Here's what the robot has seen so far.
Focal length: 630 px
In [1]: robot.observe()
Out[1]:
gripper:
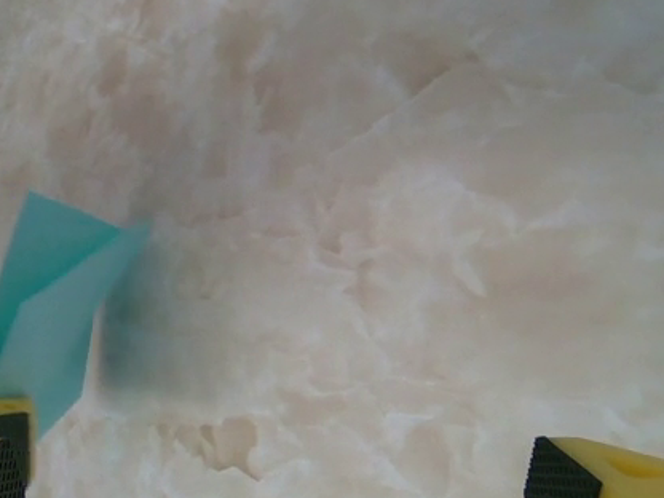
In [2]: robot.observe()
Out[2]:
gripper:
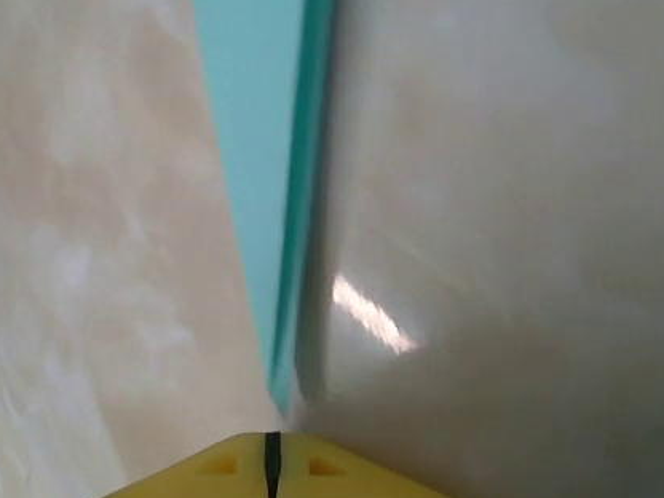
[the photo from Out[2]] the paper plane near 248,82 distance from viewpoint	0.092 metres
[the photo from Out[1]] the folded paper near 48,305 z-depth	0.291 metres
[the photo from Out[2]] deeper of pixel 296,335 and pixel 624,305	Pixel 296,335
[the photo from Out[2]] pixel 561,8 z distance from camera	0.068 metres
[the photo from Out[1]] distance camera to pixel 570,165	0.227 metres
